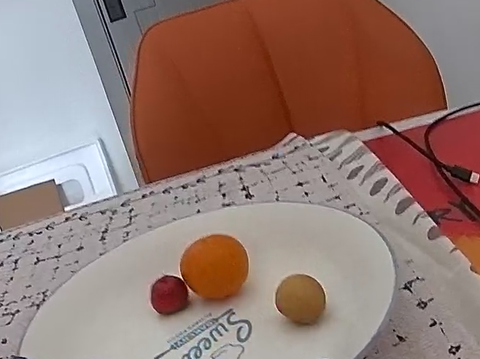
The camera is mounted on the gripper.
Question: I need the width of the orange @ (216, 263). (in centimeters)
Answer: Close to 3.9 centimetres.

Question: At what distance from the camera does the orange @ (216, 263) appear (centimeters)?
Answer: About 30.3 centimetres.

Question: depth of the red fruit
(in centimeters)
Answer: It's about 32.4 centimetres away.

